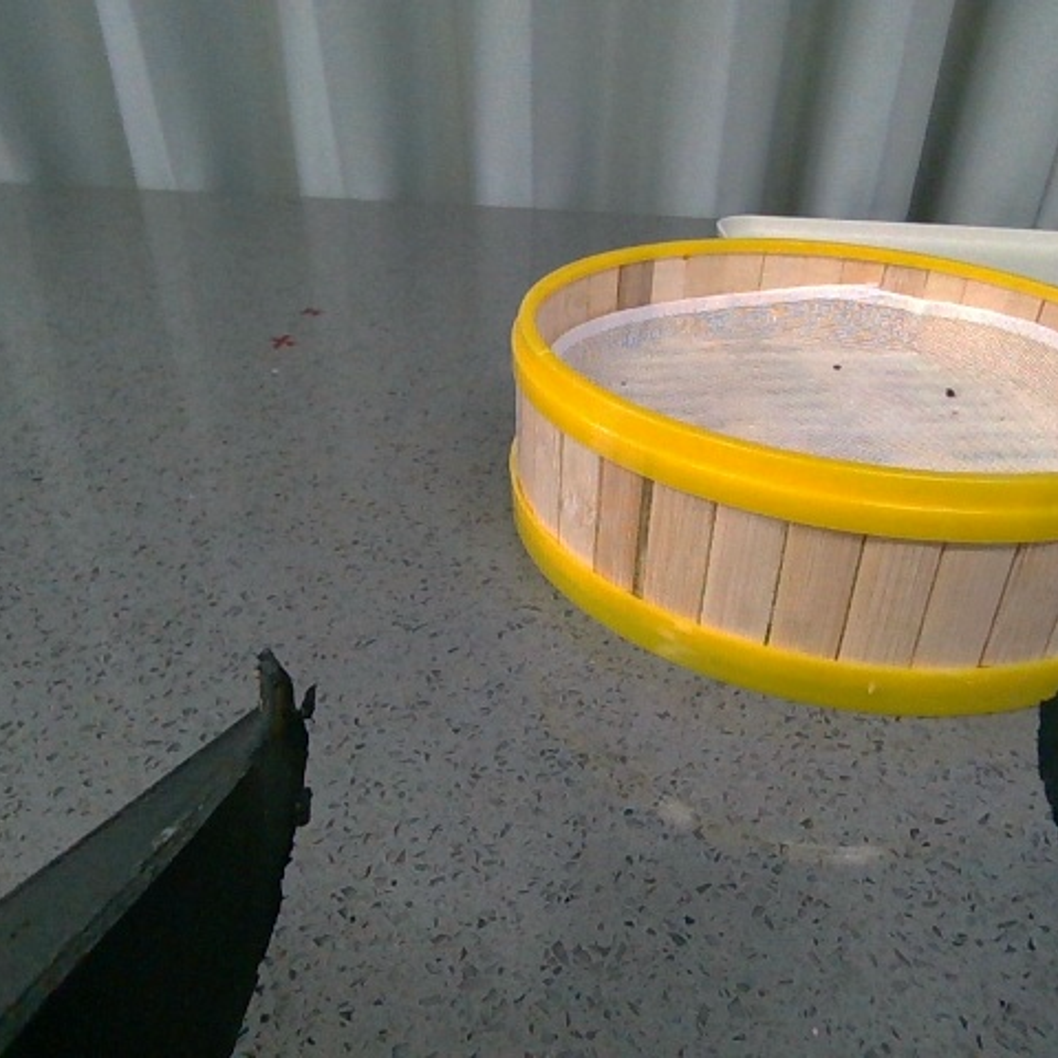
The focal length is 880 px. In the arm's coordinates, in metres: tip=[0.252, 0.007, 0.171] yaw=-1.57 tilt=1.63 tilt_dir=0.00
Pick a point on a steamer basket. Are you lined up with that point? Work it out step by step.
Steamer basket: pixel (785, 571)
Going straight down, the gripper lands: below the picture
Error right in the picture ≈ 0.039 m
Error up in the picture ≈ 0.100 m
Picture right, in the arm's axes = (cos(yaw), sin(yaw)) = (cos(-1.57), sin(-1.57)) = (0.001, -1.000)
Picture up, in the arm's axes = (-sin(yaw), cos(yaw)) = (1.000, 0.001)
Move = error right × picture right + error up × picture up = 0.039 × (0.001, -1.000) + 0.100 × (1.000, 0.001) = (0.100, -0.039) m
Target = tip + move = (0.252, 0.007) + (0.100, -0.039) = (0.352, -0.032) m
Length of the move = √(0.100² + (-0.039)²) = 0.107 m
Lined up (within 0.02 m)? 0.107 ≥ 0.02, so no
